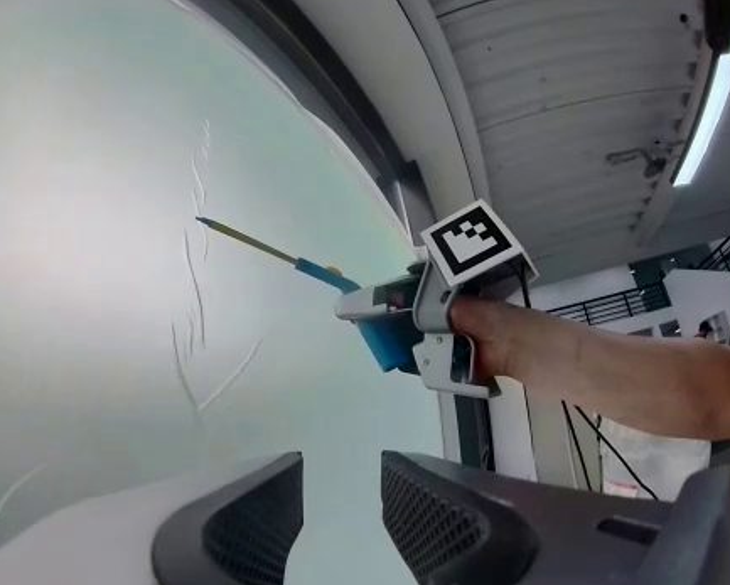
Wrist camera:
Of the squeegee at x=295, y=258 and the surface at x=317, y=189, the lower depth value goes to the squeegee at x=295, y=258.
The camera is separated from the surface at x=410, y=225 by 113.5cm.
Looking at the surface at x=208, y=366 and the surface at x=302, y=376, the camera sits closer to the surface at x=208, y=366.
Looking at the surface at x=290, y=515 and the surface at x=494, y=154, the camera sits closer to the surface at x=290, y=515.
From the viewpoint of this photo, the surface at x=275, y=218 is 31.8cm away.
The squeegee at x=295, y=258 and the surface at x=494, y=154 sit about 183.5cm from each other.
